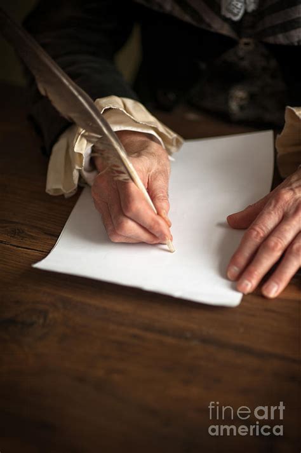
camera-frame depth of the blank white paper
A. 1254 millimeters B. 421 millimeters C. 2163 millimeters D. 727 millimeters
D. 727 millimeters
